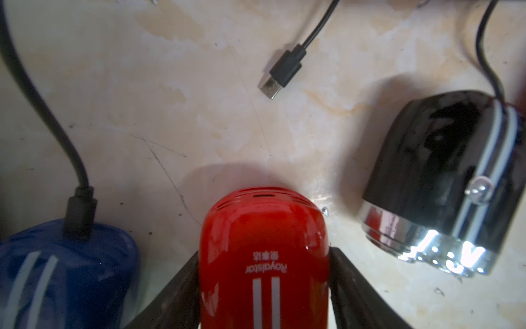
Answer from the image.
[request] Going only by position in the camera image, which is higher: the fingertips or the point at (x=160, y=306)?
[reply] the fingertips
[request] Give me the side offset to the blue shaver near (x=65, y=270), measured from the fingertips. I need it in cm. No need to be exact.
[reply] left by 7 cm
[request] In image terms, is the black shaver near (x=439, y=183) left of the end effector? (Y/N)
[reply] N
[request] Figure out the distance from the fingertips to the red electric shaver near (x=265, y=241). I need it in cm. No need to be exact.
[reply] about 4 cm
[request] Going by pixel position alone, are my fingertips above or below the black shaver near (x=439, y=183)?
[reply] below
